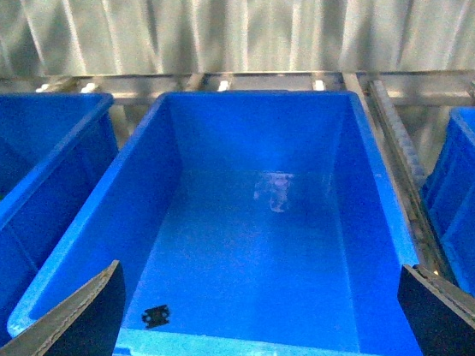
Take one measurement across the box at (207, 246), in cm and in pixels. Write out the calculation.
True size ≈ 35.9 cm
Opposite edges: (59, 246), (413, 246)
Size in pixels = 413 − 59 = 354 px
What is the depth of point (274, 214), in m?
0.630
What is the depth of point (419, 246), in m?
0.550
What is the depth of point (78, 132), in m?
0.524
